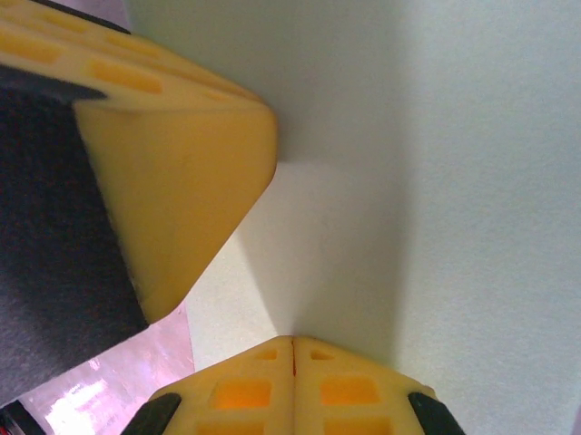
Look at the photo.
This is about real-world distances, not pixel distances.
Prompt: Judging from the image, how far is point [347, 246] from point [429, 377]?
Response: Approximately 3.2 cm.

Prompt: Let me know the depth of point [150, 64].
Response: Approximately 6.1 cm.

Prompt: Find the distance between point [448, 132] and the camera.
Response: Approximately 5.7 cm.

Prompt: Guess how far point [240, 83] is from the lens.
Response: Approximately 7.7 cm.

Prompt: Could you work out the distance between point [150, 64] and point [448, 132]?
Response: Approximately 5.1 cm.

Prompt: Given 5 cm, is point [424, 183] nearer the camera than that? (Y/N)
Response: N.

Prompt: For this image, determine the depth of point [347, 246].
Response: Approximately 7.5 cm.

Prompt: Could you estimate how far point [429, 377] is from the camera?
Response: Approximately 7.3 cm.

